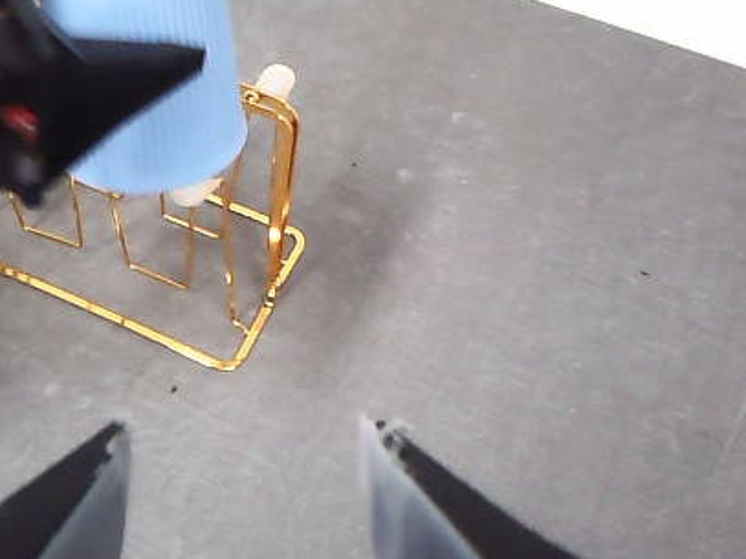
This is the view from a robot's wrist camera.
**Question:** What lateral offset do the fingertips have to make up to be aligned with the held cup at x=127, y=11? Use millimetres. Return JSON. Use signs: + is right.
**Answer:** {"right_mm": -47}

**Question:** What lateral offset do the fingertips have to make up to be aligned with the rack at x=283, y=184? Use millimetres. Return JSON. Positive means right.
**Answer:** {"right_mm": 13}

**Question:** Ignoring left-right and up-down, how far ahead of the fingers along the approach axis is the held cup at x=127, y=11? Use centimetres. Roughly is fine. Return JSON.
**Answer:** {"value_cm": 19}

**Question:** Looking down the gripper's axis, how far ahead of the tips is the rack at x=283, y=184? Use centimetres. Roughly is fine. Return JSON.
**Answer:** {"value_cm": 33}

